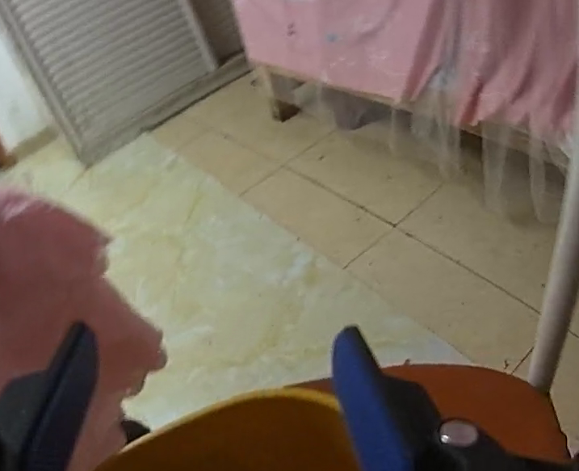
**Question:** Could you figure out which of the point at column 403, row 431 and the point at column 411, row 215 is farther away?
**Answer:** the point at column 411, row 215

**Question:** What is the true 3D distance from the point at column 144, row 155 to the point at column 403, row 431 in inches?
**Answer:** 79.3 in

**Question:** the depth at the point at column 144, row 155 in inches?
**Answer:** 77.4 in

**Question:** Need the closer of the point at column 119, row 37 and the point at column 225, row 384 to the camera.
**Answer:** the point at column 225, row 384

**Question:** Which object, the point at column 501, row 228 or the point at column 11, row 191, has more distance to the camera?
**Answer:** the point at column 501, row 228

